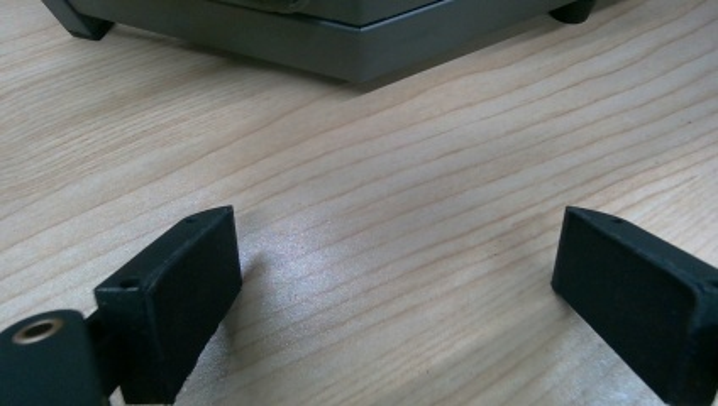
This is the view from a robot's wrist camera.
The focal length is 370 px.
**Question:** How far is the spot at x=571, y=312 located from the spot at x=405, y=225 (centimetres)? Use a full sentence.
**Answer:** Taking depth into account, the spot at x=571, y=312 and the spot at x=405, y=225 are 5.1 centimetres apart.

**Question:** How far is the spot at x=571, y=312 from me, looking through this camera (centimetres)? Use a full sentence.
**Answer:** The spot at x=571, y=312 appears at a camera distance of 9.9 centimetres.

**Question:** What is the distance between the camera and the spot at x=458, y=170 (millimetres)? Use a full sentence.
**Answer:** The z-distance from the camera to the spot at x=458, y=170 is 121 millimetres.

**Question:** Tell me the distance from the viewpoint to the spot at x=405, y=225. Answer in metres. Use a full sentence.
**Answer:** The camera sees the spot at x=405, y=225 at a depth of 0.112 metres.

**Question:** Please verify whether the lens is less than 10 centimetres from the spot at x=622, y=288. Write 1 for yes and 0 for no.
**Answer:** 1

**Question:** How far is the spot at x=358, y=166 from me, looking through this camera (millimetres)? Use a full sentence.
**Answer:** The spot at x=358, y=166 is at a depth of 122 millimetres.

